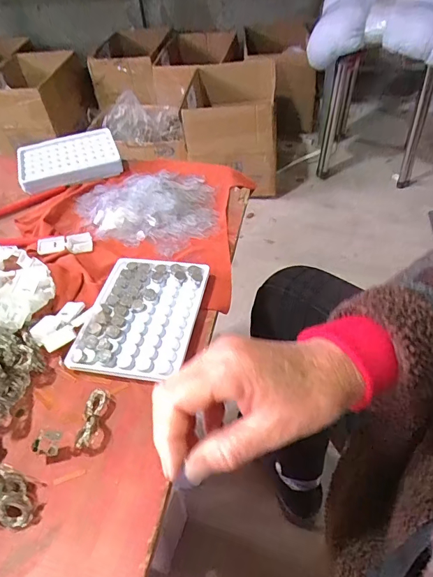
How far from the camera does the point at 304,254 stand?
1.148 meters

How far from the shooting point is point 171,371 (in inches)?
12.78

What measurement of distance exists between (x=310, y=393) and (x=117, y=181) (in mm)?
411

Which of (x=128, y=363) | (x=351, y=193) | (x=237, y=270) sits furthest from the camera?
(x=351, y=193)

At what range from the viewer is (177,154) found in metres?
1.467

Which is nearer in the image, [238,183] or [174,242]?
[174,242]

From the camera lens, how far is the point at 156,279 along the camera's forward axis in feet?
1.288

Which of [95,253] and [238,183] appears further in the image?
[238,183]

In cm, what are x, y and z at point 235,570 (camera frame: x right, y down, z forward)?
(3.2, 46.9, 68.0)

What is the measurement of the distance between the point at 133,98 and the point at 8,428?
4.612 ft

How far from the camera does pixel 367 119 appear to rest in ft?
5.512

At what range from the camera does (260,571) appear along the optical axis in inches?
26.90

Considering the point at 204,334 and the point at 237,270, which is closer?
the point at 204,334

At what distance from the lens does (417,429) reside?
370 millimetres

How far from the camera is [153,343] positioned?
1.126 ft

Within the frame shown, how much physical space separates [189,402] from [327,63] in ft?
4.337

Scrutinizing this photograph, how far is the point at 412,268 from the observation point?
1.068 feet

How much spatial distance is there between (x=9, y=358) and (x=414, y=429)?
1.156ft

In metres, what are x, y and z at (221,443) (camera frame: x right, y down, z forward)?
(0.003, 0.088, 0.231)

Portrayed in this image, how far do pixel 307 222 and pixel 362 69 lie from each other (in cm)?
86.9

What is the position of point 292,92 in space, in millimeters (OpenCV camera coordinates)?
(281, -727, 1519)

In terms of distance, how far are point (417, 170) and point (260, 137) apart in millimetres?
549

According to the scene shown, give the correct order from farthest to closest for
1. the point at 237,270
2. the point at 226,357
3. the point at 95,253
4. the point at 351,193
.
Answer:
1. the point at 351,193
2. the point at 237,270
3. the point at 95,253
4. the point at 226,357
